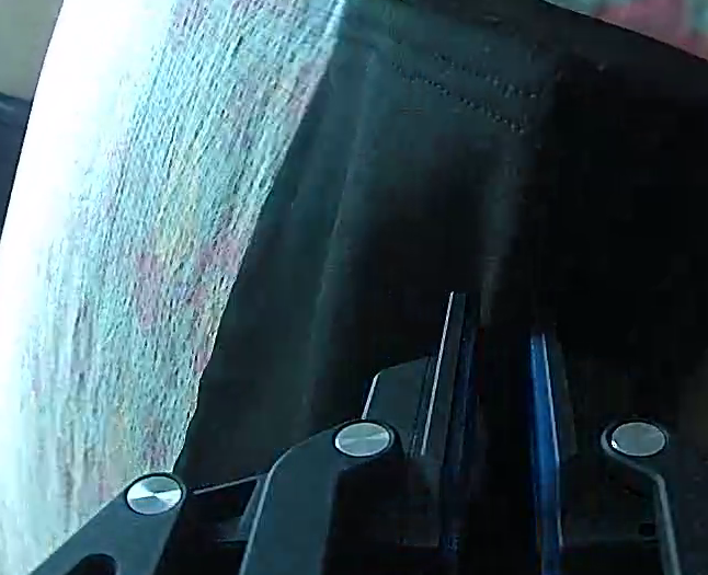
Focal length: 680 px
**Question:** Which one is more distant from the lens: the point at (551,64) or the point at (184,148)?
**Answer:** It's the point at (184,148).

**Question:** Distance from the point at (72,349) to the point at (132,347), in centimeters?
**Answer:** ~17.4 centimeters

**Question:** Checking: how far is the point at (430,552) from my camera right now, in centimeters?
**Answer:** 6.9 centimeters.

